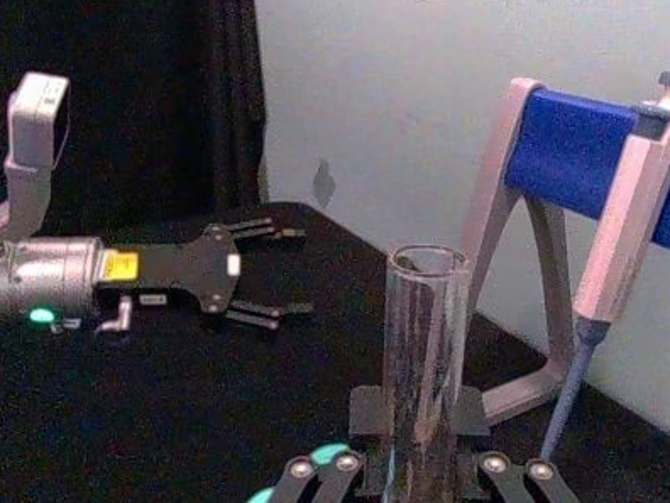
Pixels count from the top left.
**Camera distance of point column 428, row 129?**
72.4 centimetres

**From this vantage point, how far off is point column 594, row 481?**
47.5 centimetres

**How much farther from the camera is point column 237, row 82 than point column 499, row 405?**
53.5 centimetres

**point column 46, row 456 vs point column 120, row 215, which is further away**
point column 120, row 215

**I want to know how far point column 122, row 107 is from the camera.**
104.2 centimetres

